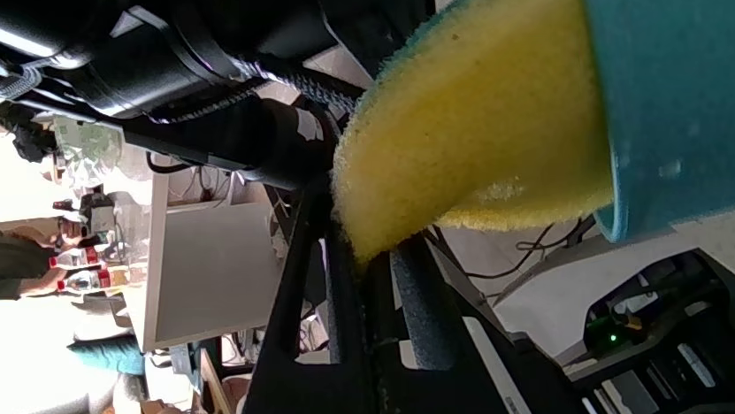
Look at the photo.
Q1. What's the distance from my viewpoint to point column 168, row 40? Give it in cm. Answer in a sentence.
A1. Point column 168, row 40 lies at roughly 19.0 cm from the camera.

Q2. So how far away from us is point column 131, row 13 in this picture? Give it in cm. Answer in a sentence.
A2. Point column 131, row 13 has a depth from the camera of 17.9 cm.

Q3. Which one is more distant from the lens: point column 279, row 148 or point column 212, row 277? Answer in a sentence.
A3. Checking point column 279, row 148 against point column 212, row 277, the farther from the camera turns out to be point column 212, row 277.

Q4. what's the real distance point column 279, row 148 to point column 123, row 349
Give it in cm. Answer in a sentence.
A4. Point column 279, row 148 and point column 123, row 349 sit about 324.3 cm from each other.

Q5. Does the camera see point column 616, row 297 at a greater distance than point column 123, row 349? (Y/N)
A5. N

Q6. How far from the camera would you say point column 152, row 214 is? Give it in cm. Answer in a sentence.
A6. In this image, the depth of point column 152, row 214 is roughly 137.1 cm.

